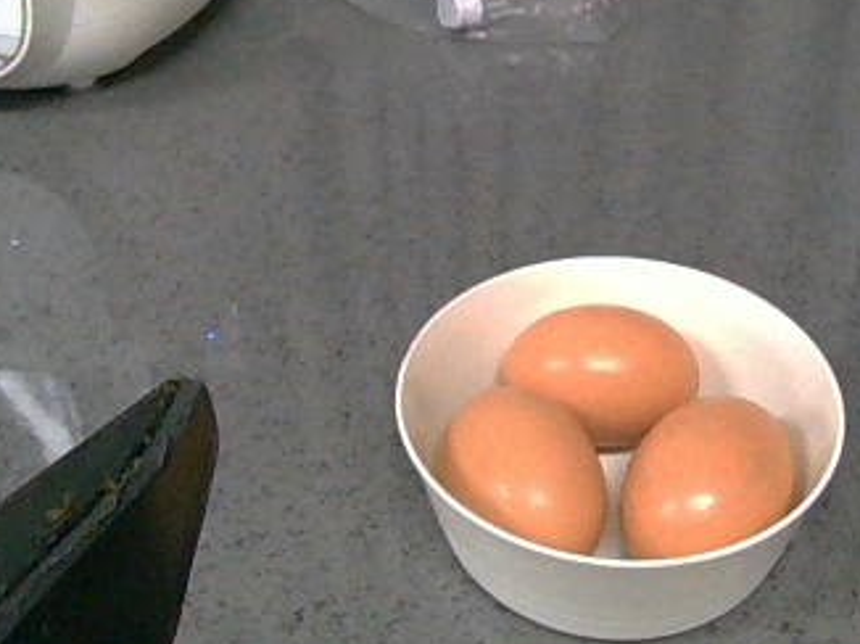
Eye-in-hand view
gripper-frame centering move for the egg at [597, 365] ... right: 0.8 centimeters and down: 12.1 centimeters
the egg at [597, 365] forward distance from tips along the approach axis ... 15.3 centimeters
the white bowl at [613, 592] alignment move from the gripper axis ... right: 1.0 centimeters and down: 13.9 centimeters
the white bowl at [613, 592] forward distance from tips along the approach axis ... 9.1 centimeters
